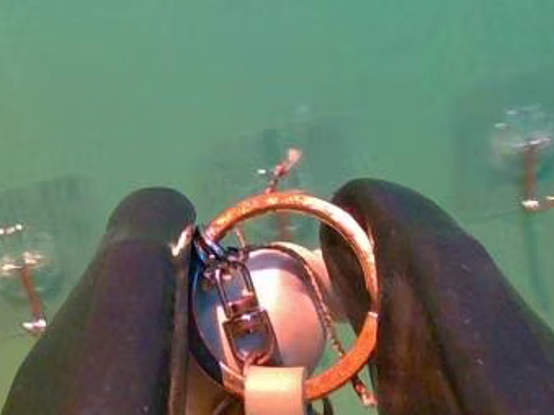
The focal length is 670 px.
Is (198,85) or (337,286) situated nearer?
(337,286)

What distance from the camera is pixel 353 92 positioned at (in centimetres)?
21.5

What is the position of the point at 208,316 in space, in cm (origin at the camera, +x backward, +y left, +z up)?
(-9.0, 0.9, -1.4)

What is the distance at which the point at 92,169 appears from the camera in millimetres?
207

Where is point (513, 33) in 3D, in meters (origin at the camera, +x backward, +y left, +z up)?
(-0.219, -0.076, 0.057)

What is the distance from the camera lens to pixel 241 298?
3.54 inches

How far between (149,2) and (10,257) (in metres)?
0.096

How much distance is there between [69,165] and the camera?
8.05 inches

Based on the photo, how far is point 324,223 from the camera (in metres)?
0.094

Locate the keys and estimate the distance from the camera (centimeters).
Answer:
(280, 321), 9.0 centimeters

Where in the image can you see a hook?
[280,170]

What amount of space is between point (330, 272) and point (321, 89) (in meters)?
0.127

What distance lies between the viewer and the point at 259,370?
8.1cm

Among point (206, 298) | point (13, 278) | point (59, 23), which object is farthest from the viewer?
point (13, 278)

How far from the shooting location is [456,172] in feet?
0.785

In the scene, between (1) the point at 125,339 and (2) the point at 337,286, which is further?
(2) the point at 337,286

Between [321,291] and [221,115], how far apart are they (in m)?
0.124

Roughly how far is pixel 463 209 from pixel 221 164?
0.092m

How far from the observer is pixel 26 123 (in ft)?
0.637
